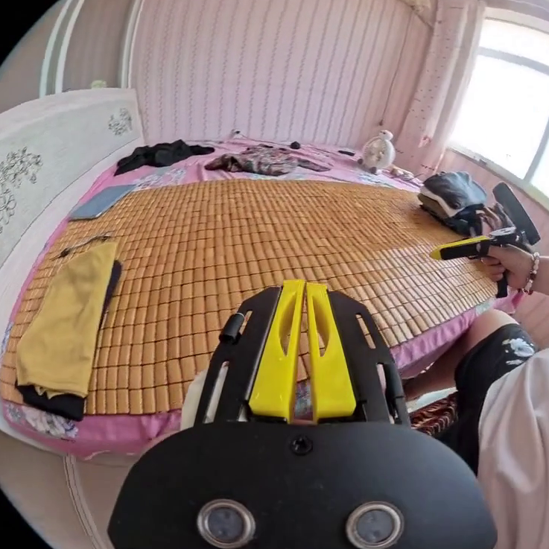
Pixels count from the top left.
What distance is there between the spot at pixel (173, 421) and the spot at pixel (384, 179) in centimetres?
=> 158.5 centimeters
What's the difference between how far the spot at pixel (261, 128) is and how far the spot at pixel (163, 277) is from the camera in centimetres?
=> 125.5 centimeters
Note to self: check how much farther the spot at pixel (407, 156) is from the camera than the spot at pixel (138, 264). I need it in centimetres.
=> 133.7 centimeters
